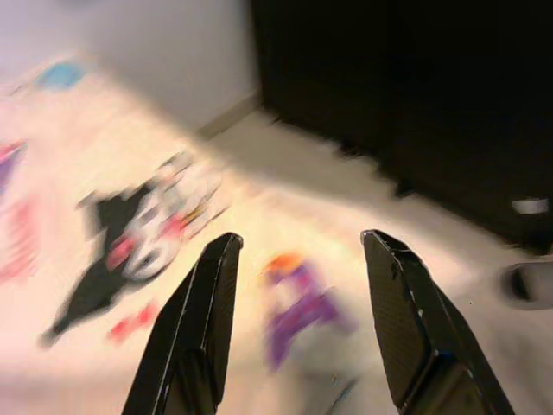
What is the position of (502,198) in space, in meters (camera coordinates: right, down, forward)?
(0.490, -0.017, 0.781)

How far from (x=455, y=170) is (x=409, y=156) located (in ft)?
0.354

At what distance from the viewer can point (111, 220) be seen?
372 millimetres

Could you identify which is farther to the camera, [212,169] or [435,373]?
[212,169]

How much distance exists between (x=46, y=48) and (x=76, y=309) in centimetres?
74.0

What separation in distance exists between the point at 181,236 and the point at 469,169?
2.237 ft

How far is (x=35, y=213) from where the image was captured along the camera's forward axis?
0.421 meters

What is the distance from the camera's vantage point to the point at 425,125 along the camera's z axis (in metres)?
0.791

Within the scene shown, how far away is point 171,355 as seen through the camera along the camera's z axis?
0.214ft

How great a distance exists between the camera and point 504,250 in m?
0.870

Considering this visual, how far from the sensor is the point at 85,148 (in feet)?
1.510

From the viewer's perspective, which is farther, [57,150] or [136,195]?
[57,150]

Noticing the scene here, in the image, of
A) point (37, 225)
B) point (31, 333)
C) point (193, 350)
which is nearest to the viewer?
point (193, 350)

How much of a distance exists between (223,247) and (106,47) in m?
0.951

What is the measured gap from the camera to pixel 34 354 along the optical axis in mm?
310

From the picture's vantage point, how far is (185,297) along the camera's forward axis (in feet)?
0.257

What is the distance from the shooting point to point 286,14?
0.848m

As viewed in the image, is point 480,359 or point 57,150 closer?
point 480,359

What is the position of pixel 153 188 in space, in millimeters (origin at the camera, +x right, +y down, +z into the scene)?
(-129, -19, 382)

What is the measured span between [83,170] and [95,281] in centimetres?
16.5

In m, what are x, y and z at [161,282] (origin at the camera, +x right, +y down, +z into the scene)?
(-0.100, 0.066, 0.316)

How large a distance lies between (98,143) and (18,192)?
114 millimetres

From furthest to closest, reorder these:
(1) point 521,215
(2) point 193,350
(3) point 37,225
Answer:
(1) point 521,215 → (3) point 37,225 → (2) point 193,350
